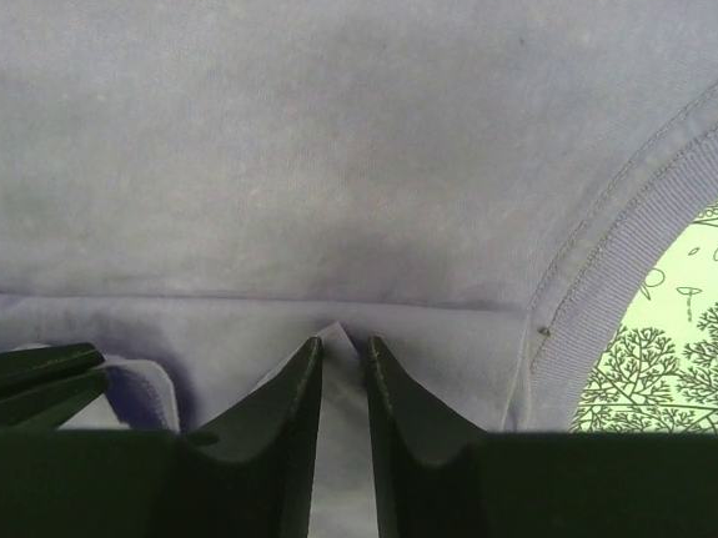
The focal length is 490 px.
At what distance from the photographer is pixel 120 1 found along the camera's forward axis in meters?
0.137

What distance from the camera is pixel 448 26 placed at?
0.128 meters

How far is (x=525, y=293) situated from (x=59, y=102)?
0.154m

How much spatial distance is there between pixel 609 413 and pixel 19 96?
0.214 meters

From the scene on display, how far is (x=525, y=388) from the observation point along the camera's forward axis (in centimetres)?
15.2

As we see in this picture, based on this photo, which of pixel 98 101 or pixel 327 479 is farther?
pixel 327 479

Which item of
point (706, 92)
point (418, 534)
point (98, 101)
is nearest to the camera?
point (418, 534)

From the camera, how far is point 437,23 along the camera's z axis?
0.128 metres

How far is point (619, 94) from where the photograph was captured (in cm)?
12.8

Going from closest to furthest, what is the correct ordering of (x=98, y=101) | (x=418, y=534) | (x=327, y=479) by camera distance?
(x=418, y=534) → (x=98, y=101) → (x=327, y=479)

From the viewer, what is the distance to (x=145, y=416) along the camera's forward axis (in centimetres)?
16.1

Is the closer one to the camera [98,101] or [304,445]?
[304,445]

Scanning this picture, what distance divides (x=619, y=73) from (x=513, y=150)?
1.22 inches

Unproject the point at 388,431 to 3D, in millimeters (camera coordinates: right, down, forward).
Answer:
(5, 29, 87)

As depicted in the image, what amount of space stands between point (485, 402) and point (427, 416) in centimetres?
7.3

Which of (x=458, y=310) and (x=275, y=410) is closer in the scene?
(x=275, y=410)

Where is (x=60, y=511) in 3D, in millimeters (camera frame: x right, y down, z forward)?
(-19, 16, 31)

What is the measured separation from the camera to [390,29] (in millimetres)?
130

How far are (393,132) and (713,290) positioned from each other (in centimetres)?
10.3

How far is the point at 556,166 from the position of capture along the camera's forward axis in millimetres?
136

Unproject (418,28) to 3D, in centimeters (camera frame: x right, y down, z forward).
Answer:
(1.6, -6.3, 12.9)

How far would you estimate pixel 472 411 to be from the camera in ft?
0.505

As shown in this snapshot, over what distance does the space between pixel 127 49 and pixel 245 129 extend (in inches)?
1.59
